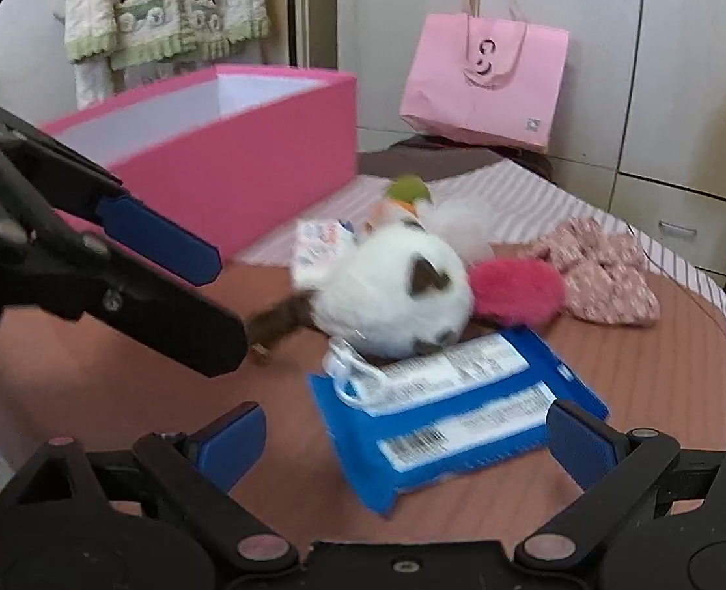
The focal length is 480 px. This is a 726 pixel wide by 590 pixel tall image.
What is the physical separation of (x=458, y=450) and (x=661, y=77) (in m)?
0.978

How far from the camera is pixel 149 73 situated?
1.209 meters

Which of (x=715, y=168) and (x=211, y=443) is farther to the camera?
(x=715, y=168)

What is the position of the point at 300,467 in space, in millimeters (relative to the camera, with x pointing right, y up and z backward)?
(-30, -79, -213)

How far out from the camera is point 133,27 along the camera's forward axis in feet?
3.062

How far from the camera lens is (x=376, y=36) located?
3.380 ft

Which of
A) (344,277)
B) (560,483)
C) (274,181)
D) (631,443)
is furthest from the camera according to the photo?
(274,181)

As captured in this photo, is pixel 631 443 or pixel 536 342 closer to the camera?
pixel 631 443

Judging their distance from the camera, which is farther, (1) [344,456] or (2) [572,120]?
(2) [572,120]

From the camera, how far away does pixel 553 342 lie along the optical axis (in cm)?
28.2

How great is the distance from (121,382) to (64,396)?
0.127ft

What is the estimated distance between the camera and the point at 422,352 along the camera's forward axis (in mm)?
251

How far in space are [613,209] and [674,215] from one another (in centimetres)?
15.3

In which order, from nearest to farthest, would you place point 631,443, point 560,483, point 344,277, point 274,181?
point 631,443
point 560,483
point 344,277
point 274,181

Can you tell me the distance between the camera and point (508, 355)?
0.818 ft

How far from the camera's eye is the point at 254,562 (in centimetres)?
5.5

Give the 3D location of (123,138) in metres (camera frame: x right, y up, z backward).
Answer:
(-0.250, 0.160, -0.439)

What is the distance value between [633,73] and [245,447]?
1.047m

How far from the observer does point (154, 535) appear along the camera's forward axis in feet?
0.187

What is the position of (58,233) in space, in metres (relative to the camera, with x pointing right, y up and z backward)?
(-0.064, 0.013, -0.086)

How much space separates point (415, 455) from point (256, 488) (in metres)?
0.073

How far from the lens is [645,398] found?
0.790 feet

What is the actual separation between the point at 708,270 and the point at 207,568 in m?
1.246
